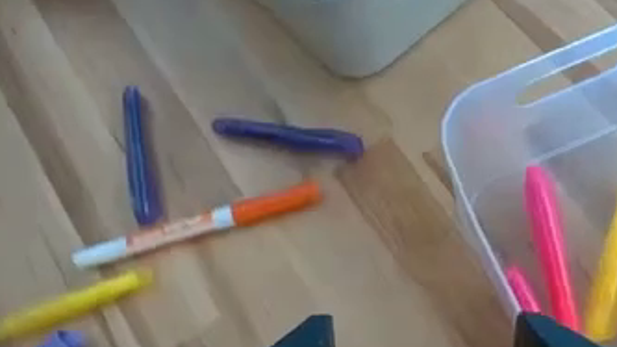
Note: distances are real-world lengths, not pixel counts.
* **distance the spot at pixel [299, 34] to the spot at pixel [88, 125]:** 5.3 inches
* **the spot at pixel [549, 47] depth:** 12.8 inches
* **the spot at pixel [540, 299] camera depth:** 10.7 inches
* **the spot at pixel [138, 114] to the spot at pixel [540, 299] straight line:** 9.6 inches
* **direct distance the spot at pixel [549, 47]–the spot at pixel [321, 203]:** 5.9 inches
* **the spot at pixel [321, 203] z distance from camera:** 12.6 inches
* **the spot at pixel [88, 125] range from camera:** 14.6 inches
